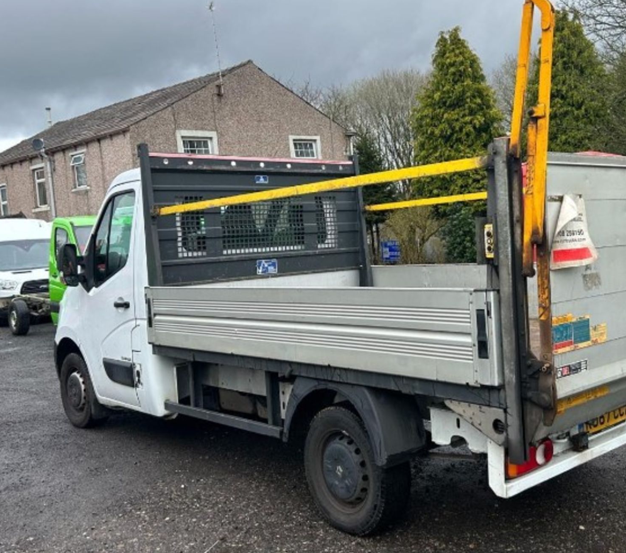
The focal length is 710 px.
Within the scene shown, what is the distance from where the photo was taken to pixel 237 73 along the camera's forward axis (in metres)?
24.5

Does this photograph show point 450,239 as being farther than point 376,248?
Yes

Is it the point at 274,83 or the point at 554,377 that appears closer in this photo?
the point at 554,377

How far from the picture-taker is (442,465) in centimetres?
512

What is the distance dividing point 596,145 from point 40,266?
12.6 metres

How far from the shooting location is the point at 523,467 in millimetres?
3375

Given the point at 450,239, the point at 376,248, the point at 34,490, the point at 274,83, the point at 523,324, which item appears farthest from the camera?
the point at 274,83

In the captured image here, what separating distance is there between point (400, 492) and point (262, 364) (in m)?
1.12

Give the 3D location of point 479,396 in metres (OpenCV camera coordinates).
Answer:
(0.75, 0.54, 3.19)

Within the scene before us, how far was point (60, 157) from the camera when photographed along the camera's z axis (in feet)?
85.3

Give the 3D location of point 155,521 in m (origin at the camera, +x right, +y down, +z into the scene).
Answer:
(-0.98, 1.52, 4.56)

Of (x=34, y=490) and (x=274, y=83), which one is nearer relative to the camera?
(x=34, y=490)

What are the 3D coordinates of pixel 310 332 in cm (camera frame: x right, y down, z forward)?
(-1, 31, 395)

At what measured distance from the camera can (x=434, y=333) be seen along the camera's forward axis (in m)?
3.30

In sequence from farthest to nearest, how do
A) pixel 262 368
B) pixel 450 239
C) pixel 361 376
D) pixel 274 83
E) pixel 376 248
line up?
pixel 274 83 → pixel 450 239 → pixel 376 248 → pixel 262 368 → pixel 361 376

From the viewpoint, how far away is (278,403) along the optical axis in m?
4.54

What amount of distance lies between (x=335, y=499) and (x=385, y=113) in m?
32.4

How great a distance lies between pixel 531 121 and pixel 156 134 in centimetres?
2080

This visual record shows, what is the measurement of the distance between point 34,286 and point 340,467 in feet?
42.4

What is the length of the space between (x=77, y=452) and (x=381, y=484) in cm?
333

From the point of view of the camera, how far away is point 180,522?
452 cm

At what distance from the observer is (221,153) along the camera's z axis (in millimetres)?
23419

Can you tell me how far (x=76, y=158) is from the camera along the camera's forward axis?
25.0 metres
